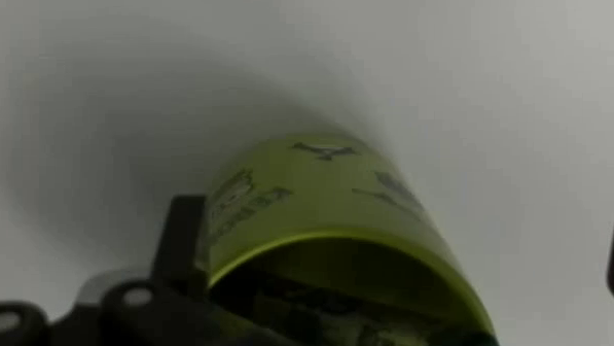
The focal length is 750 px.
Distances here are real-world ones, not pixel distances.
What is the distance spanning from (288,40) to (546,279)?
0.131 meters

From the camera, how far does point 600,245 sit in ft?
0.931

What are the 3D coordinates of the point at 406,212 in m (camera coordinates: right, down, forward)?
(0.026, 0.010, 0.201)

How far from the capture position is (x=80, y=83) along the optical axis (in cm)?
25.6

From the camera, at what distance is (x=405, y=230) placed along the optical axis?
18.4 centimetres

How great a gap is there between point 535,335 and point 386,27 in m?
0.132

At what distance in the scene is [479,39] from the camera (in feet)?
0.846

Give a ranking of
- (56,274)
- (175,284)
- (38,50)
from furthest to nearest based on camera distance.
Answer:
(56,274) > (38,50) > (175,284)

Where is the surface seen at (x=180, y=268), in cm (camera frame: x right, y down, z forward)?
(-2.1, 1.6, 12.7)

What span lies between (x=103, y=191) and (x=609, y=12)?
186mm

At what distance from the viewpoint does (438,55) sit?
25.9 centimetres

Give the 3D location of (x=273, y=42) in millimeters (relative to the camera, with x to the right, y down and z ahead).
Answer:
(-12, -45, 255)

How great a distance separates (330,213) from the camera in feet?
0.607

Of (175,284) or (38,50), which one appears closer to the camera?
(175,284)

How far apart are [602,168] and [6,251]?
21.7 cm

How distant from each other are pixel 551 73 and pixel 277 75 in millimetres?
95

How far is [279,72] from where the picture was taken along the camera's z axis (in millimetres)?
258

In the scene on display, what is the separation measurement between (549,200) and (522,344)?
58 mm

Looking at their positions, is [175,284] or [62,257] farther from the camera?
[62,257]

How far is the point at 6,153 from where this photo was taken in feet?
0.862

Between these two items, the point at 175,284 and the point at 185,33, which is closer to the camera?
the point at 175,284

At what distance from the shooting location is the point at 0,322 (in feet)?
0.347

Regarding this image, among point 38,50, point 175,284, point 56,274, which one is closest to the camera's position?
point 175,284
